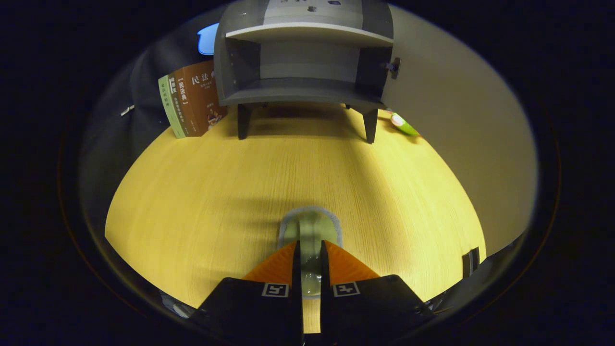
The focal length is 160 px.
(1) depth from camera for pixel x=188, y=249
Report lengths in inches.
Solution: Roughly 6.6 inches.
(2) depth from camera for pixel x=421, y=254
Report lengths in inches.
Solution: Roughly 7.4 inches.
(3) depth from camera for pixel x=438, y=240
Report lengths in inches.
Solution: Roughly 7.9 inches.
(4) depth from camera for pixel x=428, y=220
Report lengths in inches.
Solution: Roughly 9.2 inches.
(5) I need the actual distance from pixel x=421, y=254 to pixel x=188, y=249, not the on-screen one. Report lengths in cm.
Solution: Roughly 38.3 centimeters.
